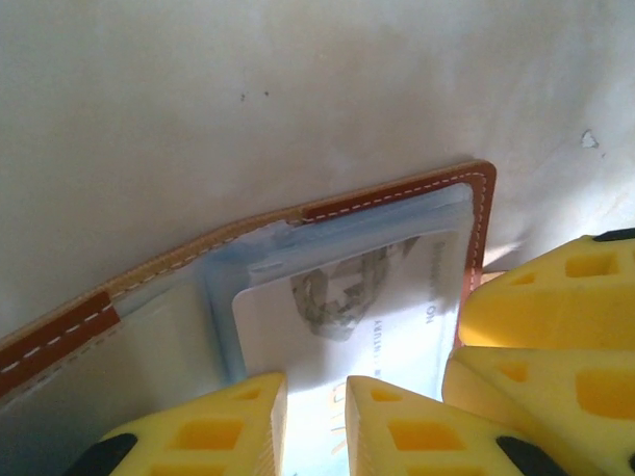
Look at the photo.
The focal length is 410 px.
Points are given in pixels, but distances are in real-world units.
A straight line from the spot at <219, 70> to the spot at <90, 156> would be 2.6cm long.
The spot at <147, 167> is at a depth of 7.2cm.
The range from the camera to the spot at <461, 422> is 6.8cm.
